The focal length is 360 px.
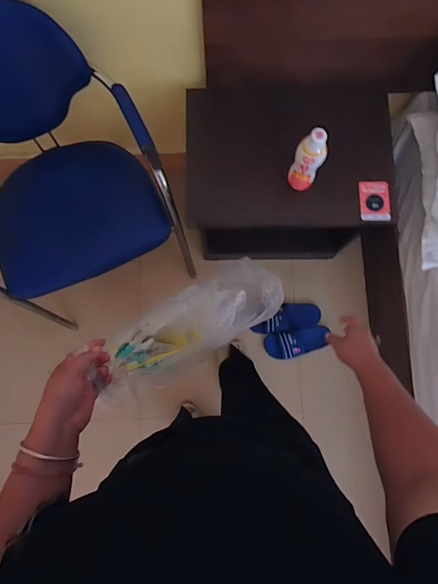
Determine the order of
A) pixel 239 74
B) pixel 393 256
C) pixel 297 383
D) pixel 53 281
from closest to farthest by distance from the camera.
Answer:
pixel 239 74 → pixel 53 281 → pixel 393 256 → pixel 297 383

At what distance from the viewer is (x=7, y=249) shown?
3.089ft

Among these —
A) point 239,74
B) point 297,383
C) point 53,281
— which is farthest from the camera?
point 297,383

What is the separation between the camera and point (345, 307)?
4.417ft

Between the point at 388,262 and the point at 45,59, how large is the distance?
1145mm

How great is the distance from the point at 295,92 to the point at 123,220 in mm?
547

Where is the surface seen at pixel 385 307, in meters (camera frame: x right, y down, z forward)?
(0.575, 0.053, 1.230)

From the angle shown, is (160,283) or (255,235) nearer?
(255,235)

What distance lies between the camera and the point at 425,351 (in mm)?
1011

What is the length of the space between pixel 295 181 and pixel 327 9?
0.352 meters

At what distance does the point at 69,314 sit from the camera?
4.123 ft

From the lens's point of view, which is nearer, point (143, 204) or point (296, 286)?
point (143, 204)

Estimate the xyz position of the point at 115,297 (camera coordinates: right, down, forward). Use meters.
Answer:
(-0.387, 0.021, 1.337)

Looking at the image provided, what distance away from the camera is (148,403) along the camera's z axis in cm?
128.4

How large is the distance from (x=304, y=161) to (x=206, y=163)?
24.6 cm

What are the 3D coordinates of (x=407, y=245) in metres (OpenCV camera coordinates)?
(0.571, -0.140, 1.082)

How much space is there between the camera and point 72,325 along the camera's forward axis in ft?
4.165

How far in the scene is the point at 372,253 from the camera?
1.301 metres

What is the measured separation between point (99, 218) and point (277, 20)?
63.9 centimetres

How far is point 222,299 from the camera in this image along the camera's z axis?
32.42 inches

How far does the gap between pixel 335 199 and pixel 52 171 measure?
771 millimetres

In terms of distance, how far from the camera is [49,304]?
1184 mm

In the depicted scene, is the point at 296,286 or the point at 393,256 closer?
the point at 393,256
